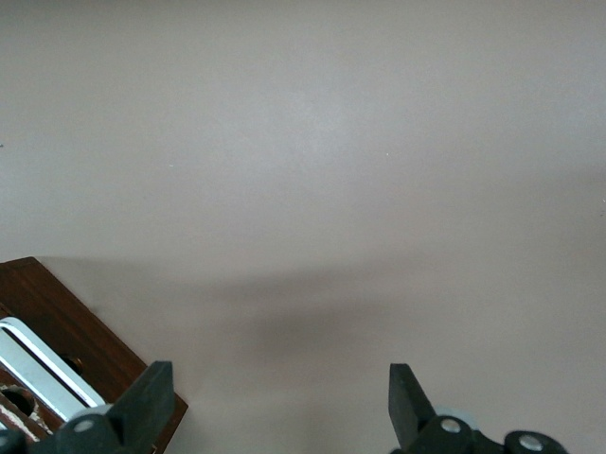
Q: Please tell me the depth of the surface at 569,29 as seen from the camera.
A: Depth: 21.1 in.
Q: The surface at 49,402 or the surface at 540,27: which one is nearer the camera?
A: Going with the surface at 49,402.
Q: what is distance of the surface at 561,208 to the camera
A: Estimated at 22.8 in.
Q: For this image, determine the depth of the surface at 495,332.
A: The surface at 495,332 sits about 24.2 in away.
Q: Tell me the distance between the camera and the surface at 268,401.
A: 25.0 in or so.
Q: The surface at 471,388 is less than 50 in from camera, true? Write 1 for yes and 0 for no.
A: 1
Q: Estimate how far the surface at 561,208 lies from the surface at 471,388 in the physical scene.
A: About 13.1 in, straight-line.
